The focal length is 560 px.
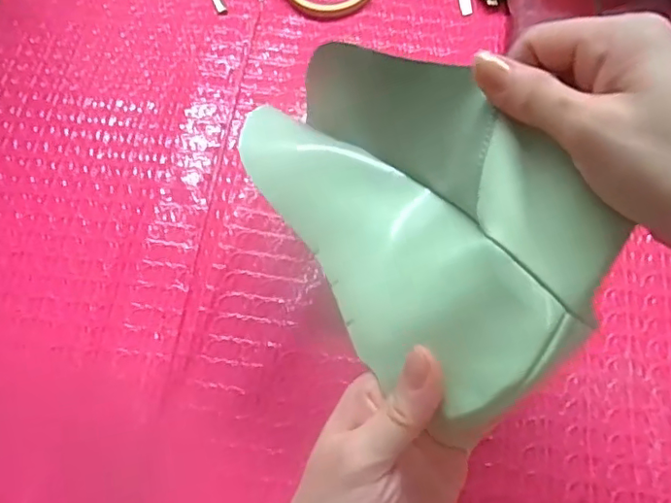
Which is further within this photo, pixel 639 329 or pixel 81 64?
pixel 81 64

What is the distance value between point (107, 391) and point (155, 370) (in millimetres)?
33

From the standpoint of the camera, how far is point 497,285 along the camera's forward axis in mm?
197

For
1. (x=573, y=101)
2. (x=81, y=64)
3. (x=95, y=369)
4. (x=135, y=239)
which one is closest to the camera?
(x=573, y=101)

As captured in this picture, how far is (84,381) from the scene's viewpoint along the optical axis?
0.374 m

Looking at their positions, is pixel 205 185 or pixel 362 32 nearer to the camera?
pixel 205 185

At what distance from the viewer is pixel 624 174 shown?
0.591 feet

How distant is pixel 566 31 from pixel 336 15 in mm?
352

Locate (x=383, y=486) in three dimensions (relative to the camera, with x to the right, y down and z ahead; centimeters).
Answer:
(1.8, 8.7, 20.9)

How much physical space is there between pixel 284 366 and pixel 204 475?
83 millimetres

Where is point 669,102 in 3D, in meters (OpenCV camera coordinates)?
(0.103, -0.046, 0.173)

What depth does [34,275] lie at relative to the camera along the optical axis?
40.9 centimetres

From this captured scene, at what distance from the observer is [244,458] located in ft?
1.171

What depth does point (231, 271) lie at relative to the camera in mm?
407

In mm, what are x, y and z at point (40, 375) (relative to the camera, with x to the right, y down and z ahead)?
(-199, 83, 377)

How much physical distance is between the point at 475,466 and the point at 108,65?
43.9cm

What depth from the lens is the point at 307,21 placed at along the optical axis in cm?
51.0

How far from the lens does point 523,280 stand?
0.643 ft

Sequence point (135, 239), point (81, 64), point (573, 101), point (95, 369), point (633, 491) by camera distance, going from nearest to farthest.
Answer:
1. point (573, 101)
2. point (633, 491)
3. point (95, 369)
4. point (135, 239)
5. point (81, 64)

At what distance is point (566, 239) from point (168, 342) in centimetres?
27.7

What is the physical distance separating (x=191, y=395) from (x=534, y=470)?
22.3cm

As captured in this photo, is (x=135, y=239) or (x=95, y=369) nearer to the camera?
(x=95, y=369)

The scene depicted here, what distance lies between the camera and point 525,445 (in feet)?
1.166
